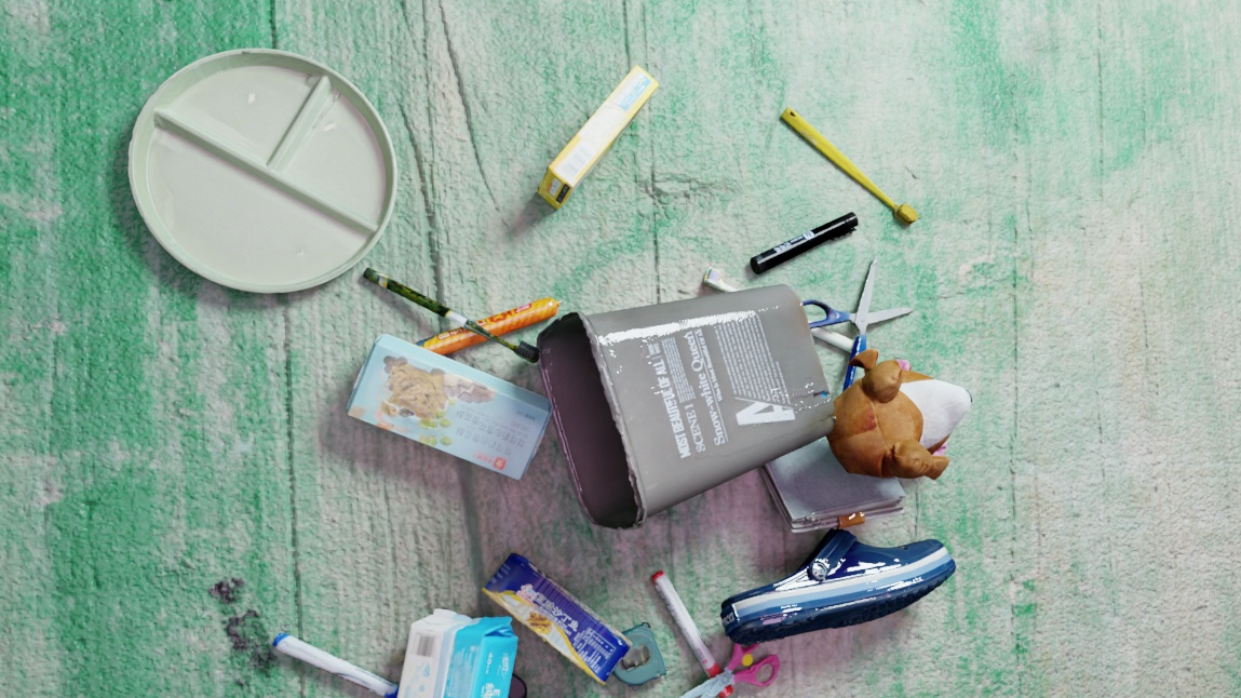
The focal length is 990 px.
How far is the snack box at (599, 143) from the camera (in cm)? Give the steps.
Edge pixels: (646, 72), (544, 200)
True size across the view ≈ 16.1 cm
Size in pixels = √((646 - 544)² + (200 - 72)²) = 164 px
Distance from the camera = focal length · true size / size in pixels = 990 · 16.1 / 164 = 97.2 cm
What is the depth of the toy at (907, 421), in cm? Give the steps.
Edge pixels: (834, 409), (948, 459)
True size across the view ≈ 12.5 cm
Size in pixels = √((948 - 834)² + (459 - 409)²) = 124 px
Distance from the camera = focal length · true size / size in pixels = 990 · 12.5 / 124 = 99.8 cm
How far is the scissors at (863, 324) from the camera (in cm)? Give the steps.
Edge pixels: (803, 305), (876, 262)
True size across the view ≈ 9.0 cm
Size in pixels = √((876 - 803)² + (305 - 262)²) = 85 px
Distance from the camera = focal length · true size / size in pixels = 990 · 9.0 / 85 = 104.8 cm
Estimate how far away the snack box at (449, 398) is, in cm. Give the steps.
Edge pixels: (359, 371), (541, 441)
True size across the view ≈ 18.3 cm
Size in pixels = √((541 - 359)² + (441 - 371)²) = 195 px
Distance from the camera = focal length · true size / size in pixels = 990 · 18.3 / 195 = 92.9 cm
